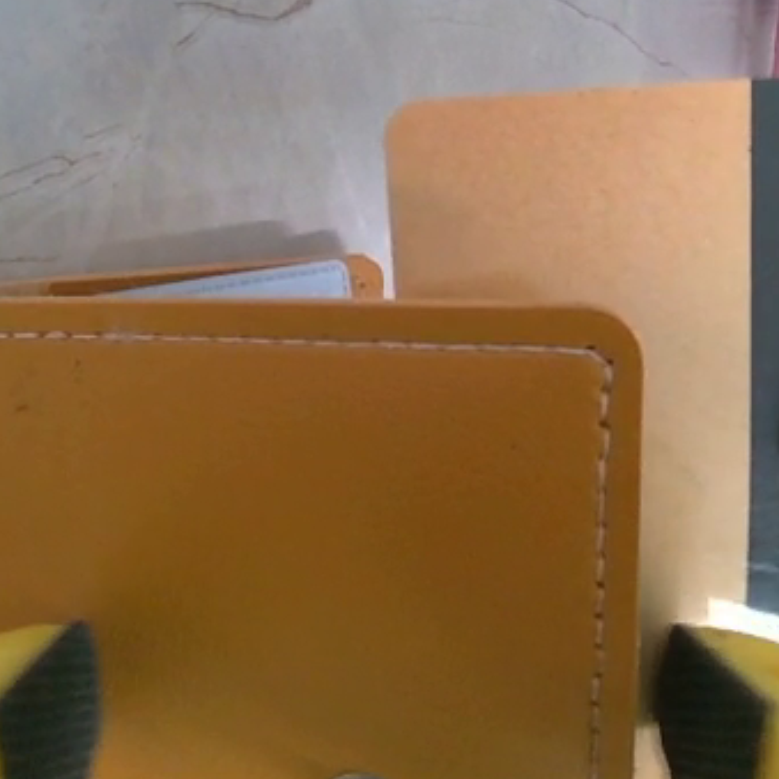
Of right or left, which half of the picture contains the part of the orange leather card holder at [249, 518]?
left
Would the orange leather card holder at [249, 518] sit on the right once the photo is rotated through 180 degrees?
yes
